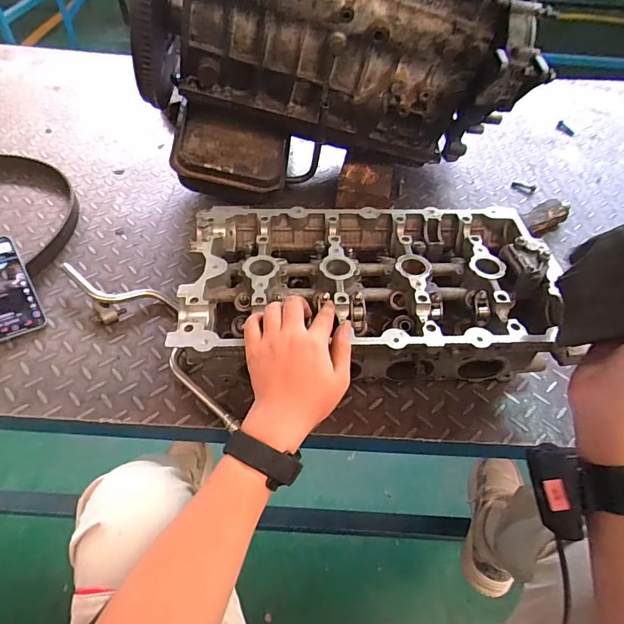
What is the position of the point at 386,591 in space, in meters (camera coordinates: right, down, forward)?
(0.161, 0.605, 0.919)

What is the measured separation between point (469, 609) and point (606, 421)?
75.3 centimetres

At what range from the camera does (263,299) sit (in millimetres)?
476

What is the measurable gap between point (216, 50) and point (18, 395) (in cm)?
55.2

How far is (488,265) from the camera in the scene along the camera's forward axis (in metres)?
0.527

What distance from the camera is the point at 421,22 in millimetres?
600

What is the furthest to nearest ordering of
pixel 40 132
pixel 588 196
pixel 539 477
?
1. pixel 40 132
2. pixel 588 196
3. pixel 539 477

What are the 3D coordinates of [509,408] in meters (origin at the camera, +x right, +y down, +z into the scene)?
(0.248, 0.121, 0.533)

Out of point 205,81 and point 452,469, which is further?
point 452,469

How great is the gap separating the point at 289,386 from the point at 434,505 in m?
0.784

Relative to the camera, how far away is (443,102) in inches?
27.01

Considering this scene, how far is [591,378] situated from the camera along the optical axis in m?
0.335

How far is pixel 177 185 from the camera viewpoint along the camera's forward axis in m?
0.796

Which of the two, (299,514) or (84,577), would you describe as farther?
(299,514)

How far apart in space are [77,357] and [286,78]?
0.519 m

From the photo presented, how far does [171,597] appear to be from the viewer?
311 millimetres

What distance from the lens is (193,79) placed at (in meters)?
0.665

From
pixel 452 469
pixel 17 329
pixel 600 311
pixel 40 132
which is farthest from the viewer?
pixel 452 469

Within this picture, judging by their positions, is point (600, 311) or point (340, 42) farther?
point (340, 42)

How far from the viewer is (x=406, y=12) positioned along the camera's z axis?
59.2 cm

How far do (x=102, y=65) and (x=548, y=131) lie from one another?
1.066 metres

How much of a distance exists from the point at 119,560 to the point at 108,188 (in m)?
0.647

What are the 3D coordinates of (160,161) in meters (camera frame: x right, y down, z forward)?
(-0.301, -0.299, 0.842)
